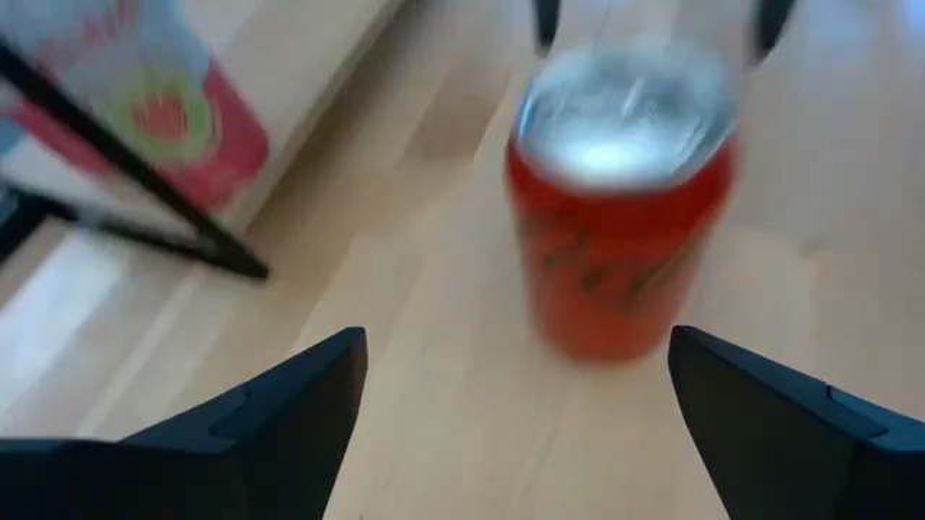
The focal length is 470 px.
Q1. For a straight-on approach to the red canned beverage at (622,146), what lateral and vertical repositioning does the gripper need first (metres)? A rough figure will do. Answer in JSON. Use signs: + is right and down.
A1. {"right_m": 0.03, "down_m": -0.04}

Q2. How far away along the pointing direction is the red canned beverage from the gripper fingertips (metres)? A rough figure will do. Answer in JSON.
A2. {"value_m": 0.04}

